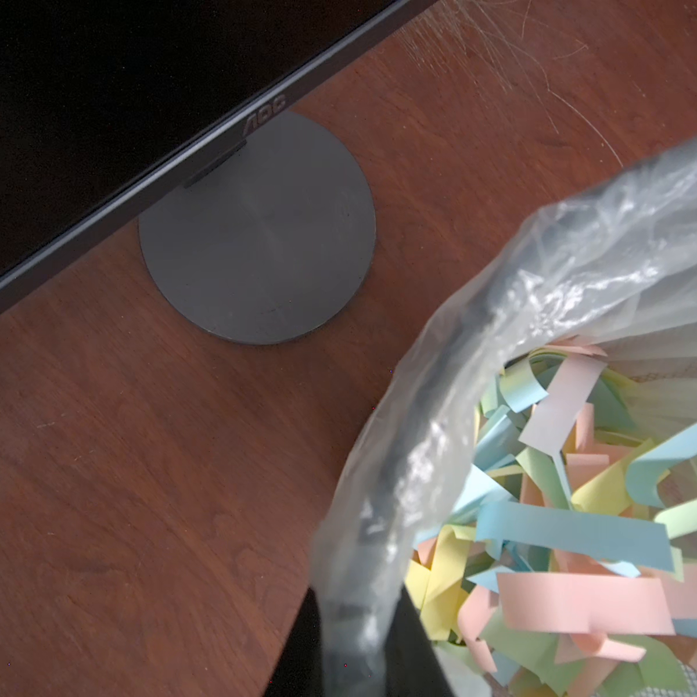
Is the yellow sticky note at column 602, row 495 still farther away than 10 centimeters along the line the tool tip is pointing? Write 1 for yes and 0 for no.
0
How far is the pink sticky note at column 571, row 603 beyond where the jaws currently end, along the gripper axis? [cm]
3.3
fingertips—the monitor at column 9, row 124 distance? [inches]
6.4
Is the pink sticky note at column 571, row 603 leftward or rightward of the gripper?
right
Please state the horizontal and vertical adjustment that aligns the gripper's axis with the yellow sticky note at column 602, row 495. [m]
0.114 to the right; 0.053 down
